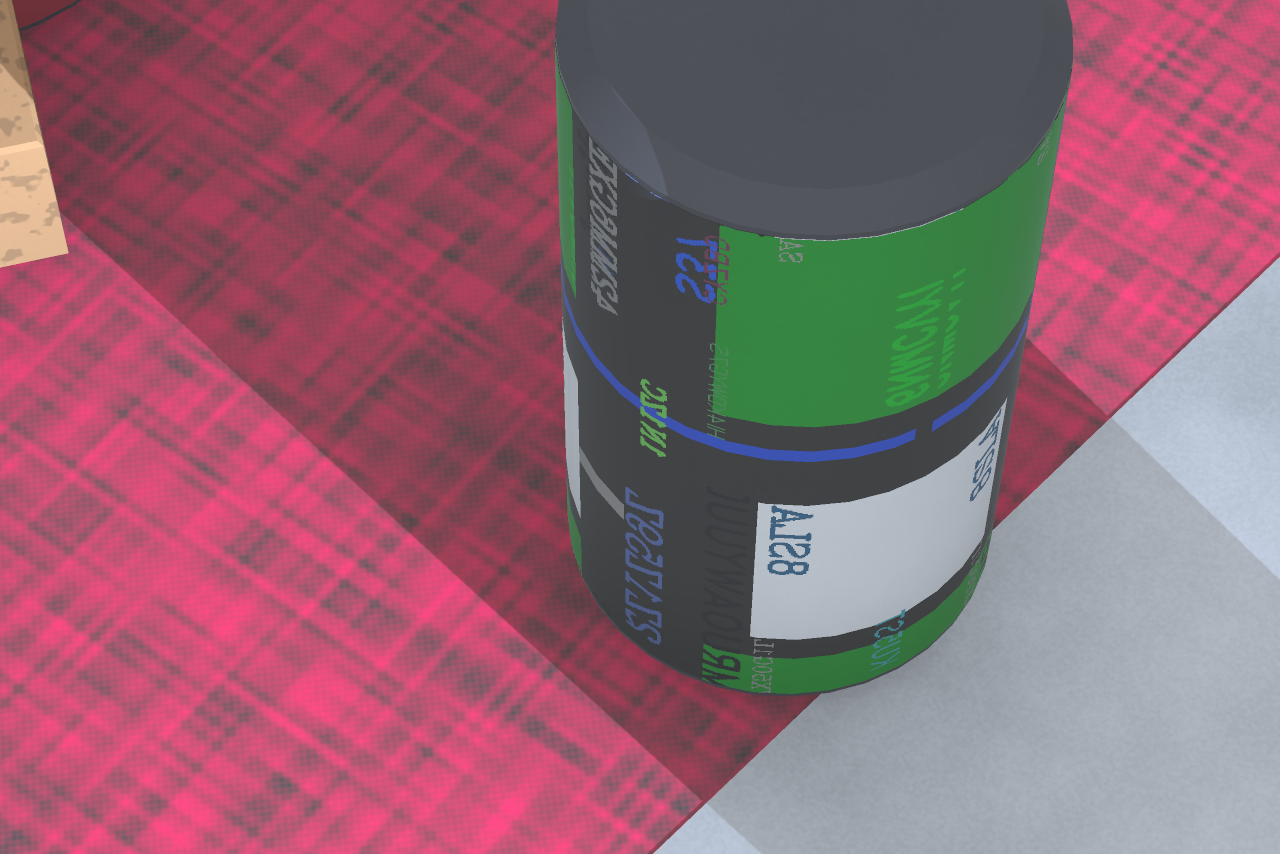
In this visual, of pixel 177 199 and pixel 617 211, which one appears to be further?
pixel 177 199

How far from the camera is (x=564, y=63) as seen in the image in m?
0.414

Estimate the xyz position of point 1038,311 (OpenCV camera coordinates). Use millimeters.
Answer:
(66, -19, 540)

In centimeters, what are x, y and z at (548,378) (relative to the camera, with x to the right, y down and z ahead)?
(-1.5, -0.8, 53.2)

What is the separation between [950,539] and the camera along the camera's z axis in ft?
1.557

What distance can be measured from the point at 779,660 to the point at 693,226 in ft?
0.332

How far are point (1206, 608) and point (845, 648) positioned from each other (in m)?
0.062

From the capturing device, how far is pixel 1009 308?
436mm

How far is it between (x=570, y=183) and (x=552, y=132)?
0.444 ft

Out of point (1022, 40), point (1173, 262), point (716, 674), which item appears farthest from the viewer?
point (1173, 262)

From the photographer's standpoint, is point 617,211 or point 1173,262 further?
point 1173,262

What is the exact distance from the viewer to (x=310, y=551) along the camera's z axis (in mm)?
513

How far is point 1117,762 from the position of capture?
492mm

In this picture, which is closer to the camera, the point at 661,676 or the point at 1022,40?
the point at 1022,40

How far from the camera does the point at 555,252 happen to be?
0.546 metres

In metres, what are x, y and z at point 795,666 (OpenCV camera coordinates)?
(0.023, 0.036, 0.486)

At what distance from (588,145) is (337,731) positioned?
4.86 inches

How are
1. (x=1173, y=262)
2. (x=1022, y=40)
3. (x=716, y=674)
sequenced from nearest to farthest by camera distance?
(x=1022, y=40), (x=716, y=674), (x=1173, y=262)

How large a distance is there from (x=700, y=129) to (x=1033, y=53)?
0.143 feet

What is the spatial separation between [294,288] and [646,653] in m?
0.093

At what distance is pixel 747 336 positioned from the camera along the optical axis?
41.9cm

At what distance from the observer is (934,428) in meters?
0.443

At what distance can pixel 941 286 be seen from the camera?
415 millimetres
